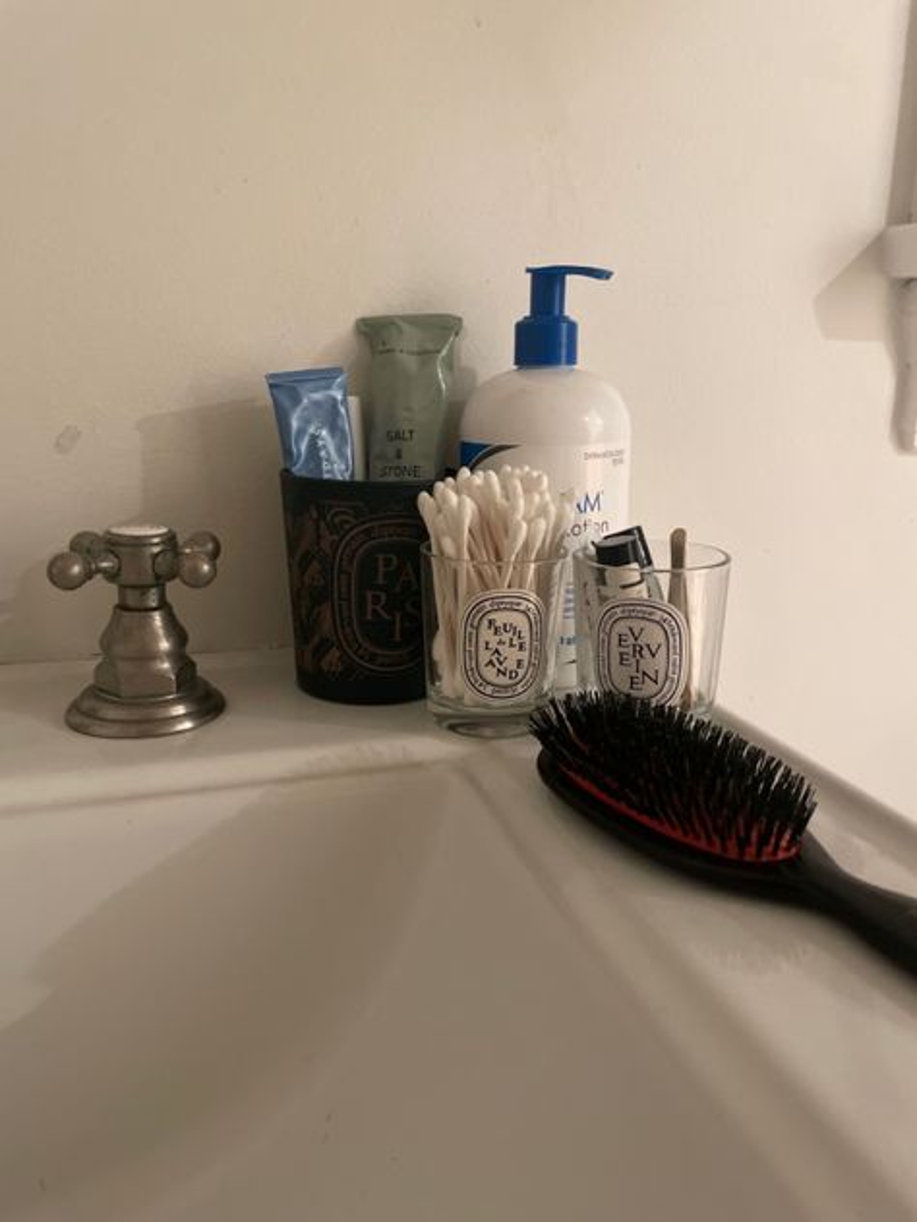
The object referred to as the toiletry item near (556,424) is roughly 0.181 meters long.
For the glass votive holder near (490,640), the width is 0.054 meters.
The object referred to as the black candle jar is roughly 0.096 meters long.
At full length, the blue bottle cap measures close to 0.046 meters.
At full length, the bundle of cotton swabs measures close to 0.097 meters.
